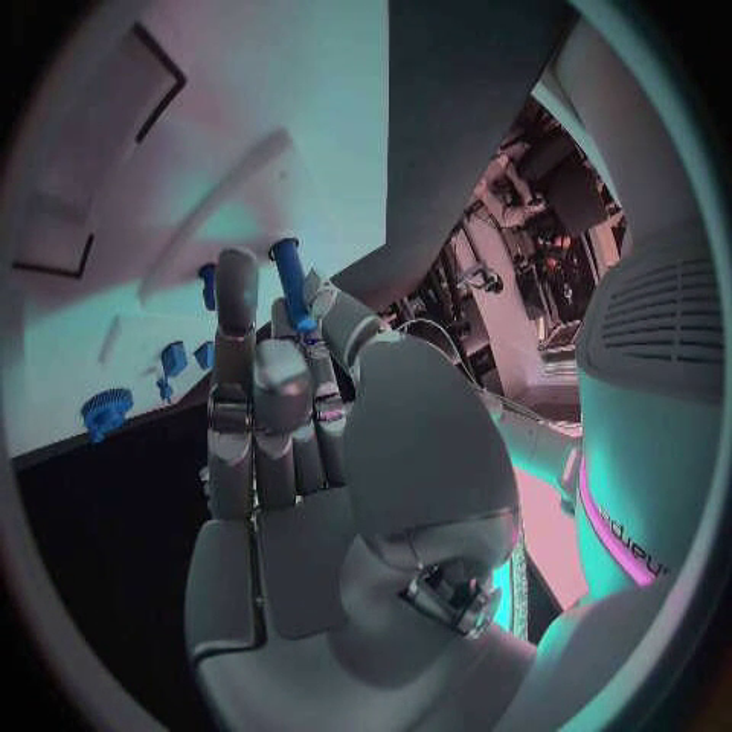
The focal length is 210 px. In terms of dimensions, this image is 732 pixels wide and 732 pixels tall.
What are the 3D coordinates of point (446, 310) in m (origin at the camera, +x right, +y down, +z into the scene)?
(0.245, -0.125, 0.560)

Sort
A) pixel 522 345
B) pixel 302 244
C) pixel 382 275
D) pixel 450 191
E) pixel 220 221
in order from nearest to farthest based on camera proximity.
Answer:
pixel 220 221 < pixel 302 244 < pixel 450 191 < pixel 382 275 < pixel 522 345

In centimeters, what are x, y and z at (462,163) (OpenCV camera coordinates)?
(9.1, -14.6, 13.9)

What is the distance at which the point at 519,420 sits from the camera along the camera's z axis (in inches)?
14.98

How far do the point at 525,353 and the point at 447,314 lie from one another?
2972 millimetres

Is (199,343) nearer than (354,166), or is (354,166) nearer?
(354,166)

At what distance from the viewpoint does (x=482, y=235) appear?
241.5 cm

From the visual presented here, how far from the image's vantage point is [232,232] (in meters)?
0.09

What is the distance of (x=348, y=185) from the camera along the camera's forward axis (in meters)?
0.11

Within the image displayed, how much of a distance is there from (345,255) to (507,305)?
3.19 m

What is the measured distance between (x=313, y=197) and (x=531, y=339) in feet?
11.51

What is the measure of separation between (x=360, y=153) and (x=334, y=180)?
0.067 feet

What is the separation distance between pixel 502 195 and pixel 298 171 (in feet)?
8.95

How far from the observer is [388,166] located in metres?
0.11

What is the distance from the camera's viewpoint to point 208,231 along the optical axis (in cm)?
7.6

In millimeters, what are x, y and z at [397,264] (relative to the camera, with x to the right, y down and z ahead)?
(58, -130, 317)

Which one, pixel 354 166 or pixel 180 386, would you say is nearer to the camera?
pixel 354 166

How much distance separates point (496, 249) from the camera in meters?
2.40

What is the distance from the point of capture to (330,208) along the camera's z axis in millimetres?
123

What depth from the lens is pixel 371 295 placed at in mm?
404

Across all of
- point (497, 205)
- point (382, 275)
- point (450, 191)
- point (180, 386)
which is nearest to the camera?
point (450, 191)

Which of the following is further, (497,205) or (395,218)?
(497,205)

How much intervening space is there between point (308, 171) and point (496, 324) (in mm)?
3201
